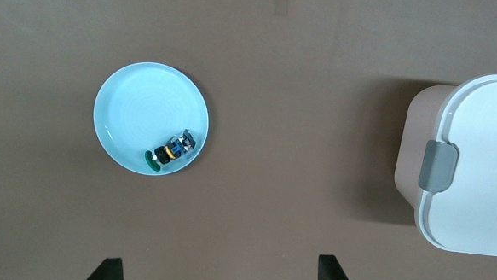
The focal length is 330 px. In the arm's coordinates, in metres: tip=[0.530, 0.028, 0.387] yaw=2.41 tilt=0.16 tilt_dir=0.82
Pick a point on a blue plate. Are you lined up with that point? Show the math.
Blue plate: at (145, 104)
Where the gripper would land: (237, 116)
Error right in the image ~ -0.150 m
Error up in the image ~ 0.024 m
Image right, in the arm's axes = (cos(yaw), sin(yaw)) = (cos(2.41), sin(2.41)) = (-0.744, 0.668)
Image up, in the arm's axes = (-sin(yaw), cos(yaw)) = (-0.668, -0.744)
Move = error right * image right + error up * image up = -0.150 * (-0.744, 0.668) + 0.024 * (-0.668, -0.744) = (0.096, -0.118) m
Target = tip + move = (0.530, 0.028) + (0.096, -0.118) = (0.626, -0.090) m
Distance to move = sqrt(0.096**2 + (-0.118)**2) = 0.152 m
Lined up (within 0.02 m)? 0.152 >= 0.02, so no
